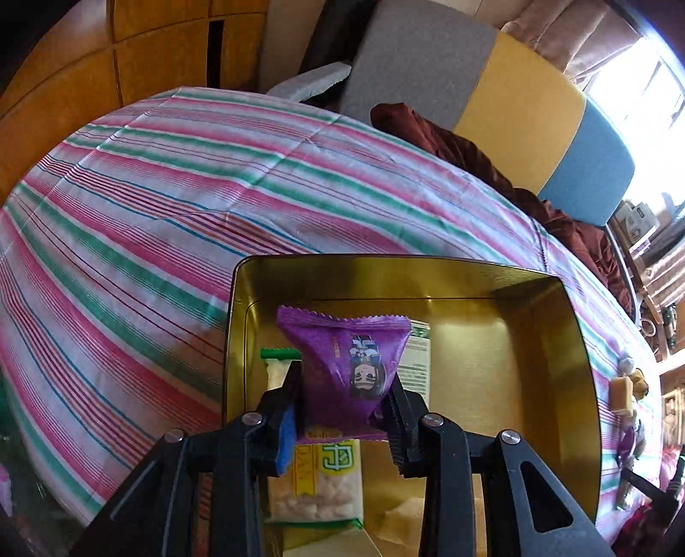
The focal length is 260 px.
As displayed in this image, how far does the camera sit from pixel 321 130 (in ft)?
0.972

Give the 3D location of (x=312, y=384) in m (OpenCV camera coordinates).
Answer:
(-0.010, 0.031, 0.093)

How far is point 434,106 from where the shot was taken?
2.022 ft

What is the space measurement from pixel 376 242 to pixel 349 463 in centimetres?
17.2

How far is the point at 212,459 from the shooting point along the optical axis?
0.064m

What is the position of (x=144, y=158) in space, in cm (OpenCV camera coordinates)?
(-24.1, -17.2, 22.1)

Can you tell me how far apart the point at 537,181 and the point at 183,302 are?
3.344 ft

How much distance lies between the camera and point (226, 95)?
321 millimetres

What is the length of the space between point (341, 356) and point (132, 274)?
0.603ft

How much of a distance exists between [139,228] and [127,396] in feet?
0.480

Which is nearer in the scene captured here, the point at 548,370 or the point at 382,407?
the point at 382,407

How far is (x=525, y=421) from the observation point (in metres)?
0.169

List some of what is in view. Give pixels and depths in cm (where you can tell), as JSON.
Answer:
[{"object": "crinkly purple foil packet", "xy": [345, 364], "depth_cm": 9.0}, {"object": "glossy gold tin", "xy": [574, 343]}]

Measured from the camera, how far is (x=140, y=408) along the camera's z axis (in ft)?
0.400

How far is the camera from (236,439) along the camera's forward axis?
0.216 feet

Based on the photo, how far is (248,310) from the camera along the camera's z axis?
0.161 meters

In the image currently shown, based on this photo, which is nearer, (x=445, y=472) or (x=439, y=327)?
(x=445, y=472)

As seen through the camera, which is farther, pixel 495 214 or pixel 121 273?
pixel 495 214
